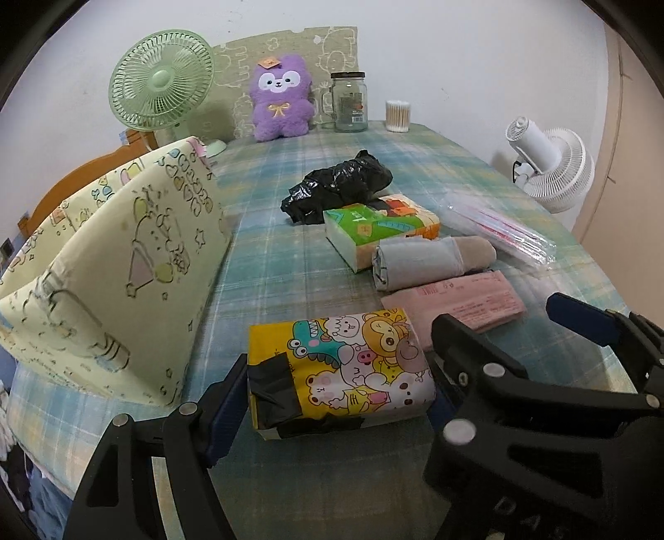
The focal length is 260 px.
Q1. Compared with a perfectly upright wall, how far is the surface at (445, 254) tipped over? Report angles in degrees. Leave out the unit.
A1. 71

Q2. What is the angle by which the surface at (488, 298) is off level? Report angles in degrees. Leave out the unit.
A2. 3

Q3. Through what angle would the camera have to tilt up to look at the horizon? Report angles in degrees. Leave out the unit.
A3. 43

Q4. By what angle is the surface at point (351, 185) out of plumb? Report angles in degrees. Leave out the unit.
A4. 27

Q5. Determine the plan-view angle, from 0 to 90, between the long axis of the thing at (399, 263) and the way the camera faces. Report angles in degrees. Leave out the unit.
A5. 88

